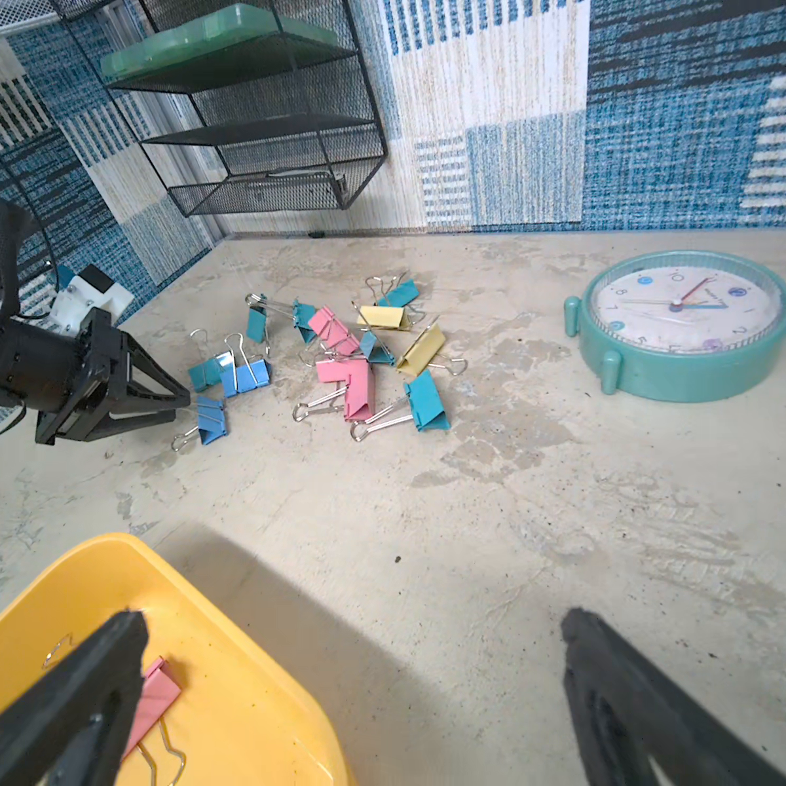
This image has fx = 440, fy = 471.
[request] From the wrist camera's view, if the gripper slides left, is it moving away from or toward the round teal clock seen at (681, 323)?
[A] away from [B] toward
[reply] [A]
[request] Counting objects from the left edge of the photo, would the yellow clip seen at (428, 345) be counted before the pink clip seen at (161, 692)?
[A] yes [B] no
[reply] [B]
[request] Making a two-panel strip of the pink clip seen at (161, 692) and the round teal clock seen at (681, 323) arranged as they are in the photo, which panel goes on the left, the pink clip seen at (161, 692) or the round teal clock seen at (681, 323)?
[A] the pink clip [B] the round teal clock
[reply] [A]
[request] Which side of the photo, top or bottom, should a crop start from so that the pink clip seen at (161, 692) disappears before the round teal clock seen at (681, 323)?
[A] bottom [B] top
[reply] [A]
